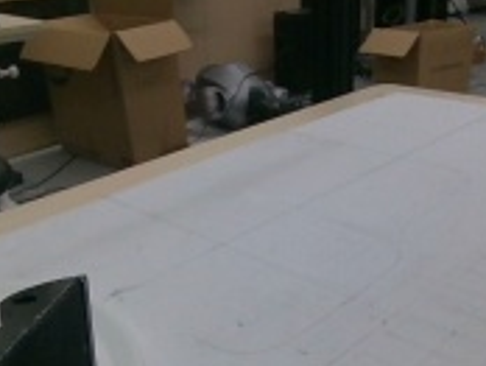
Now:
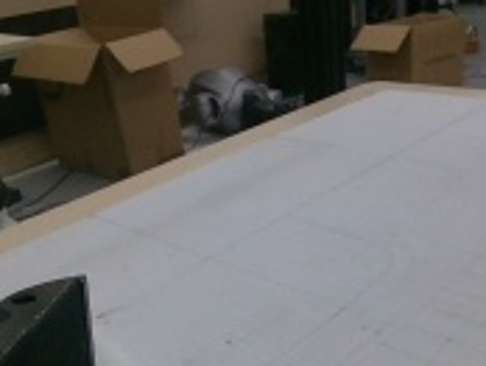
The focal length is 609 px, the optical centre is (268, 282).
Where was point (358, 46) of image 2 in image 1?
[367, 49]
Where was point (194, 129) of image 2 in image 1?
[199, 122]
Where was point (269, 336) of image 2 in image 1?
[279, 321]
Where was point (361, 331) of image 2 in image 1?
[369, 320]
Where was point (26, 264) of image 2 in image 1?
[41, 240]
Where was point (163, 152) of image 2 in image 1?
[167, 143]
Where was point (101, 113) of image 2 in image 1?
[108, 101]
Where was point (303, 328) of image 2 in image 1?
[312, 314]
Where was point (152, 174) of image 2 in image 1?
[165, 161]
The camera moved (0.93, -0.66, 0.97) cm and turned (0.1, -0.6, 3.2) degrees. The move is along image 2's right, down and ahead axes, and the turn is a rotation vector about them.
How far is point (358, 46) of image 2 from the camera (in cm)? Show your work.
Match in image 1: (367, 49)
Lens distortion: small
With the camera's turn undone = (367, 49) rotated by (-0.1, 0.6, -3.2) degrees = (360, 44)
Parallax in x = 360 - 358 = 2 px, too small to triangulate
Depth ≈ 300.5 cm
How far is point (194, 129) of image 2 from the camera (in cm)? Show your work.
Match in image 1: (199, 122)
Lens distortion: small
With the camera's turn undone = (199, 122) rotated by (-0.1, 0.6, -3.2) degrees = (197, 127)
Parallax in x = 197 - 194 = 3 px, too small to triangulate
Depth ≈ 276.3 cm
